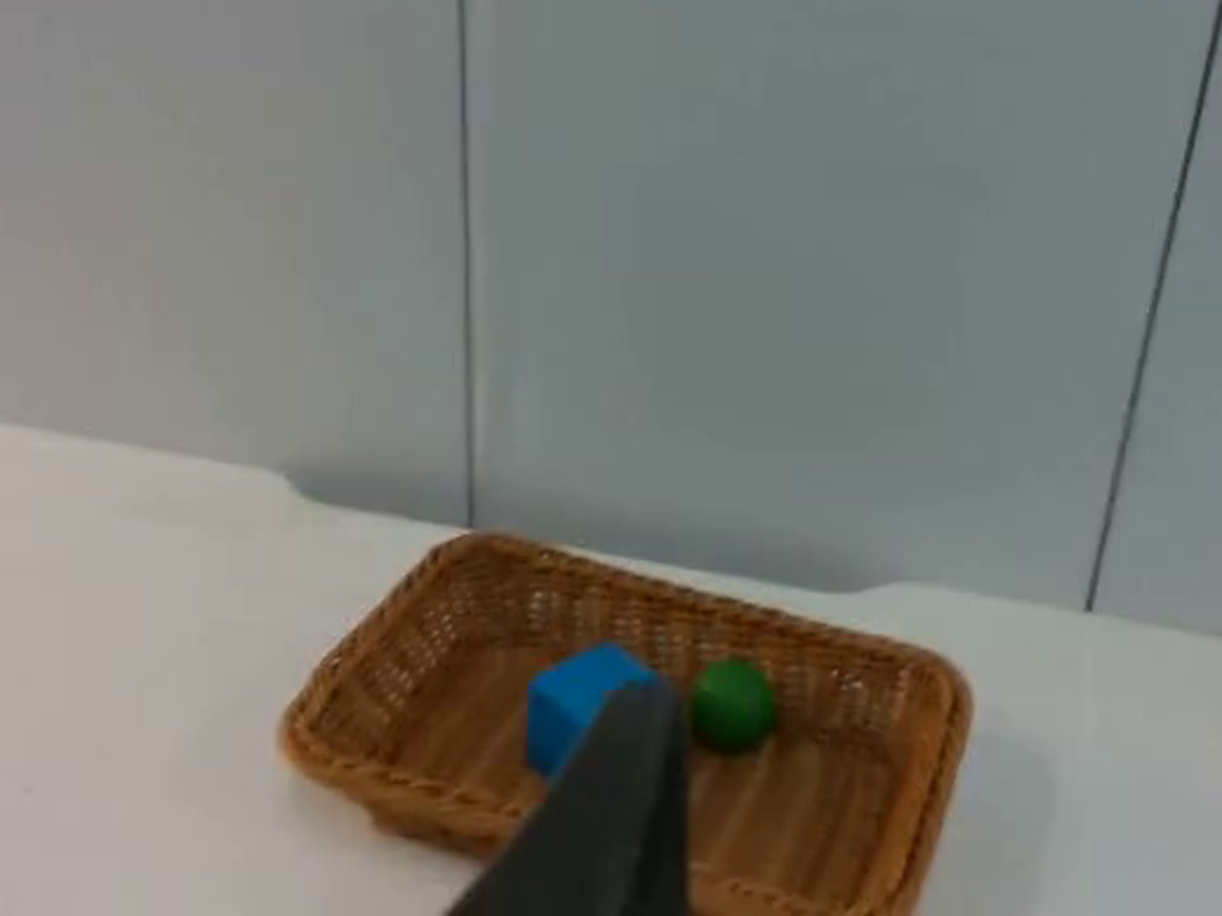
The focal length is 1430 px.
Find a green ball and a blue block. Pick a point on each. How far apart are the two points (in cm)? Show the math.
Green ball: at (735, 693), depth: about 71.6 cm
Blue block: at (568, 693), depth: about 67.4 cm
Difference across the image: about 7.9 cm
Depth difference = 71.6 - 67.4 = 4.2 cm
Distance = sqrt(difference across the image^2 + depth difference^2) = sqrt(7.9^2 + 4.2^2) = 8.9 cm
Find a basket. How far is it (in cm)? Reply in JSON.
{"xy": [818, 822], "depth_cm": 69.1}
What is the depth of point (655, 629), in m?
0.765
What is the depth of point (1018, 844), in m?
0.708
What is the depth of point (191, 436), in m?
0.969
